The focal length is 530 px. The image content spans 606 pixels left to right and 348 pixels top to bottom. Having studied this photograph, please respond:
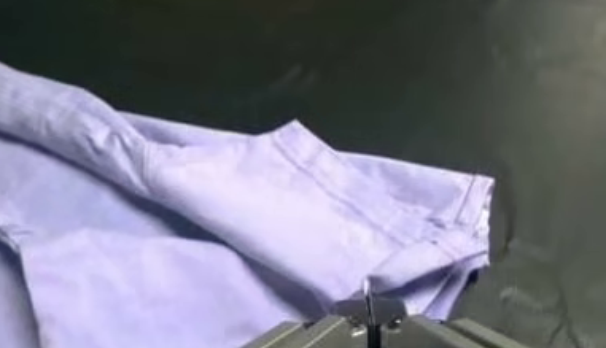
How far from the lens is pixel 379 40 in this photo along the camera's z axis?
17.08 inches

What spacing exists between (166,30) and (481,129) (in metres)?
0.278

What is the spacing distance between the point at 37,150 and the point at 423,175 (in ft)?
0.791

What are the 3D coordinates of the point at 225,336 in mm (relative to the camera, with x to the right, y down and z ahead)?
(-37, 77, 251)

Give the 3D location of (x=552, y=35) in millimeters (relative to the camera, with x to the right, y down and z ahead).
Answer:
(210, -116, 425)

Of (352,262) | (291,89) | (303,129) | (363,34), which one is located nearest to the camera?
(352,262)

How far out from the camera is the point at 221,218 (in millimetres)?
276

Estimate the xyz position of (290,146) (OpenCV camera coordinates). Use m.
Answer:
(-0.007, -0.015, 0.299)

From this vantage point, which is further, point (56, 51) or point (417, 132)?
point (56, 51)

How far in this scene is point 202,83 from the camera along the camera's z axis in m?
0.402

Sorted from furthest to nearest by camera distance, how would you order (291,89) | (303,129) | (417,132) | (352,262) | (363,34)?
(363,34)
(291,89)
(417,132)
(303,129)
(352,262)

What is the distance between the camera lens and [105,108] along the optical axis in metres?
0.340

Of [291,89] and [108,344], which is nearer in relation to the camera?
[108,344]

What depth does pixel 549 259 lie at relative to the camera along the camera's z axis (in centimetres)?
27.2

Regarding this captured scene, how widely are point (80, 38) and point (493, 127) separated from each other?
34.5 centimetres

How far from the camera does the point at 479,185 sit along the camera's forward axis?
28.9 centimetres

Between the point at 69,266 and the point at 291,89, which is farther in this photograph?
the point at 291,89

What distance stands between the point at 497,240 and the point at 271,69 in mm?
219

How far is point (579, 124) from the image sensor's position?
1.140 ft

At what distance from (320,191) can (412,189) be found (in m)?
0.050

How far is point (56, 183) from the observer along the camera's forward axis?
32.2 cm

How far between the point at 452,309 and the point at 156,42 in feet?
1.067

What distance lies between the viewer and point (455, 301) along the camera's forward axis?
0.260m
